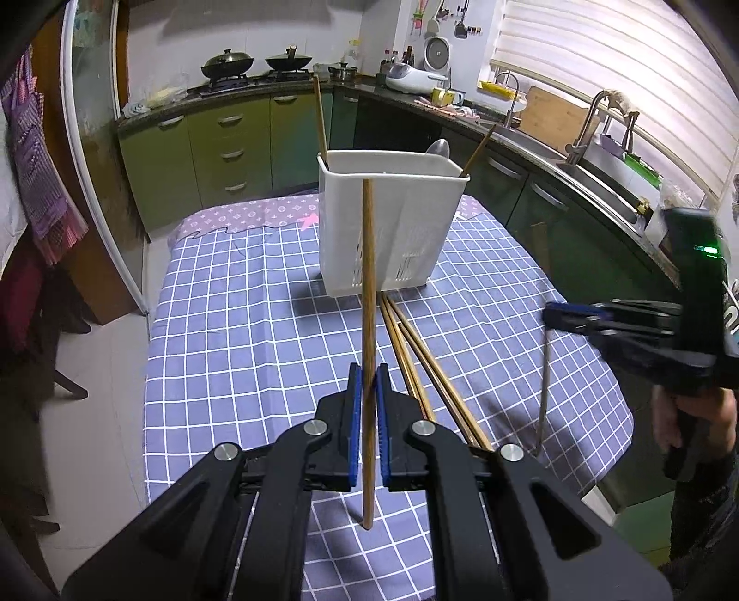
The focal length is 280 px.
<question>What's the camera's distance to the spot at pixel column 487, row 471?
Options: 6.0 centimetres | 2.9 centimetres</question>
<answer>6.0 centimetres</answer>
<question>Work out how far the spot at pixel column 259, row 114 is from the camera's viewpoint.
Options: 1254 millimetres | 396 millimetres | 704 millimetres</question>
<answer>1254 millimetres</answer>
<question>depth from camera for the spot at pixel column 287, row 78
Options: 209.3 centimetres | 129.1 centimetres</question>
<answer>129.1 centimetres</answer>
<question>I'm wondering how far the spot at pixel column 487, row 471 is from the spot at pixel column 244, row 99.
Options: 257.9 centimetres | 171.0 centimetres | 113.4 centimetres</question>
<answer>171.0 centimetres</answer>
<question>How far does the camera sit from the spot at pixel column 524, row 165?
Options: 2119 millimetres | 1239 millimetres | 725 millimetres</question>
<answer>725 millimetres</answer>
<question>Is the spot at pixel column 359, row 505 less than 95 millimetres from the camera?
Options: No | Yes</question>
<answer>No</answer>
